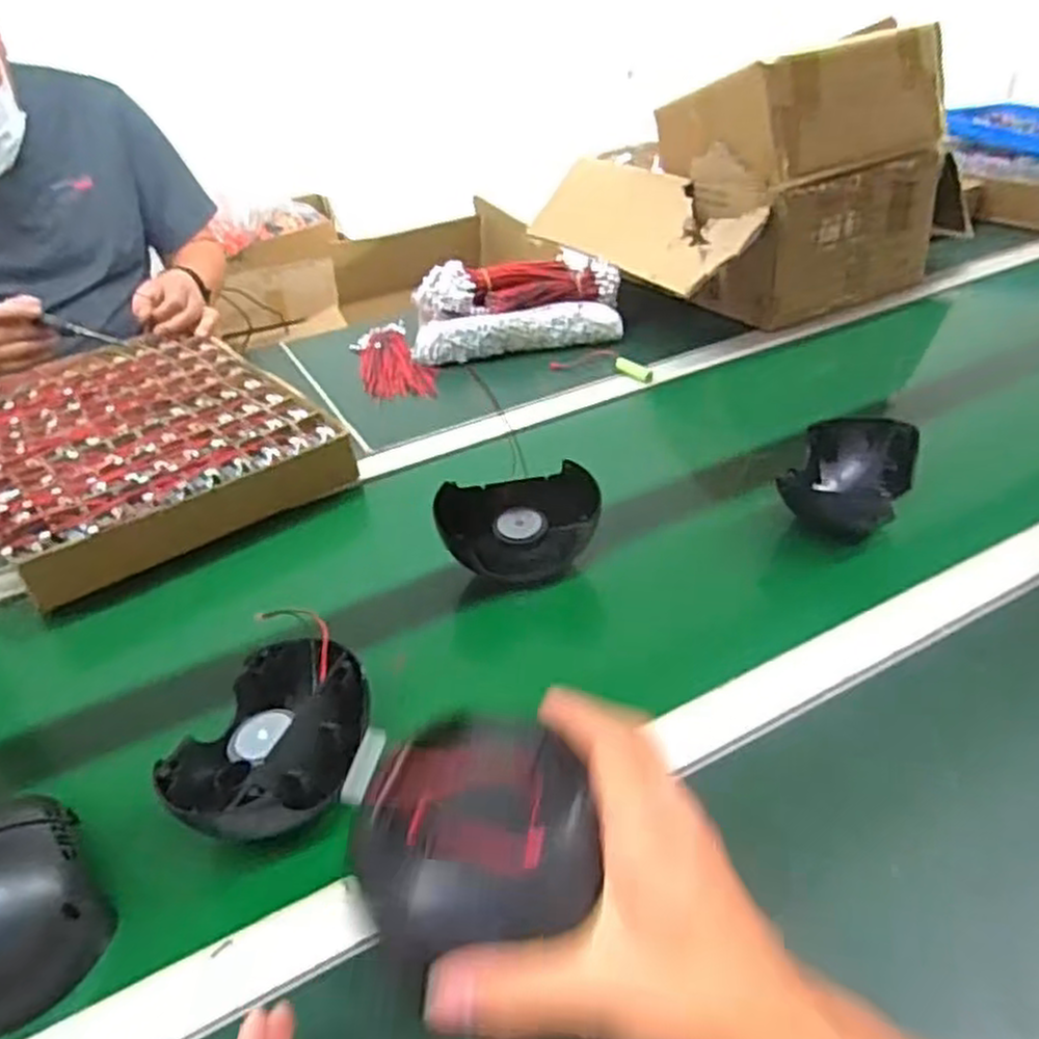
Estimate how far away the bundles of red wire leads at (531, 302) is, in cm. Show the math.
Edges: (411, 300), (620, 283)
Physical size: about 27.3 cm
Size in the image = sqrt((620 - 411)^2 + (300 - 283)^2) = 210 px
Focal length: about 790 px
Distance from the camera = focal length * physical size / size in the image = 790 * 27.3 / 210 = 102.7 cm
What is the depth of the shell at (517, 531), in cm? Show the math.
Edges: (433, 514), (601, 514)
Physical size: about 13.6 cm
Size in the image = 601 - 433 = 168 px
Distance from the camera = focal length * physical size / size in the image = 790 * 13.6 / 168 = 64.0 cm
